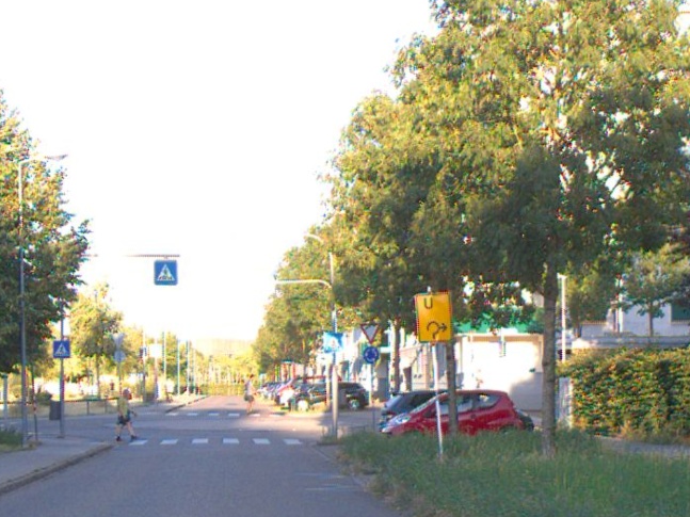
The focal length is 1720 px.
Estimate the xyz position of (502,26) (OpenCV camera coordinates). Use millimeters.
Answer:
(2285, -3202, 25377)

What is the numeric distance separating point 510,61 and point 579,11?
3.85 feet

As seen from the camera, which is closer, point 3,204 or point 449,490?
point 449,490

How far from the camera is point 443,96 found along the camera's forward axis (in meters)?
25.3

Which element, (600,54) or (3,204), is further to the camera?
(3,204)

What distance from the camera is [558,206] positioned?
24441 millimetres

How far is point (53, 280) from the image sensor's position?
4523 centimetres

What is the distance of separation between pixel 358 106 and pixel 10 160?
39.1 feet

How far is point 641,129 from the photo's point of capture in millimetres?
26038

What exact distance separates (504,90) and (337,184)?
1264cm

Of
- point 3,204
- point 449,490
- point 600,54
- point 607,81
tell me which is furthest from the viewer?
point 3,204

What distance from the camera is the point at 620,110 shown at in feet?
79.4

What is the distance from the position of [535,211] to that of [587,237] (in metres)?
2.91

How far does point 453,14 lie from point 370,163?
465 inches

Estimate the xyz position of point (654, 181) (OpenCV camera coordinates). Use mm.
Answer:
(4419, -1040, 24974)

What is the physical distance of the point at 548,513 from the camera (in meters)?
14.4

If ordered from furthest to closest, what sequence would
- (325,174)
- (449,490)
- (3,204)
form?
1. (3,204)
2. (325,174)
3. (449,490)

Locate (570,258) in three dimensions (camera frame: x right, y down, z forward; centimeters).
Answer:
(319, 1, 2460)

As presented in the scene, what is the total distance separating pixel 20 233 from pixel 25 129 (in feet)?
10.6

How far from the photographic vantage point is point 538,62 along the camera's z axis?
27.4 m

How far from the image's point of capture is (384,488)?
26.3m

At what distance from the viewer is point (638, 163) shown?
80.6 feet
